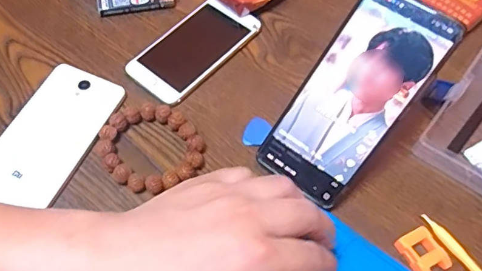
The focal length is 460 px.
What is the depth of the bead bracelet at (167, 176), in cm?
39.4
